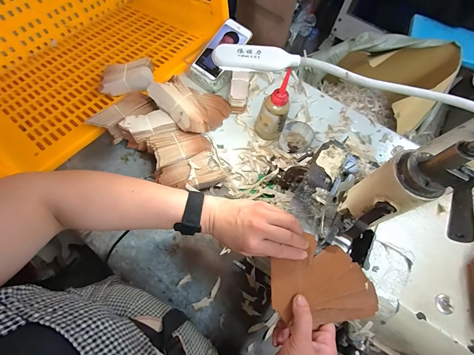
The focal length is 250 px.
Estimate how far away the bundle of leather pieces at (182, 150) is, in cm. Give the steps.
Edge pixels: (156, 165), (210, 143)
Real span across the line of sight ≈ 12.4 cm
Span in the image = √((210 - 156)² + (165 - 143)²) = 58 px
Depth = focal length · real span / span in the image = 250 · 12.4 / 58 = 53.4 cm
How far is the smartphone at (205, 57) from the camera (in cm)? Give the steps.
Edge pixels: (242, 25), (203, 74)
Real span across the line of sight ≈ 15.1 cm
Span in the image = √((242 - 203)² + (74 - 25)²) = 63 px
Depth = focal length · real span / span in the image = 250 · 15.1 / 63 = 59.9 cm
